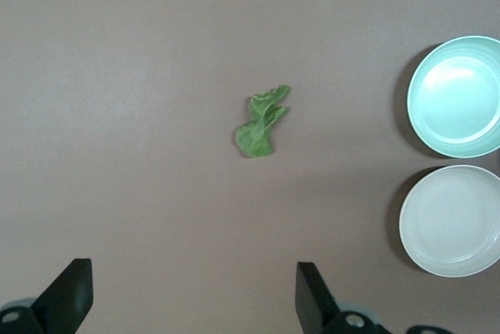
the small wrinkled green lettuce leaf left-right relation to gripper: Right
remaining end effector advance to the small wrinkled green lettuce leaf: 16.3 inches
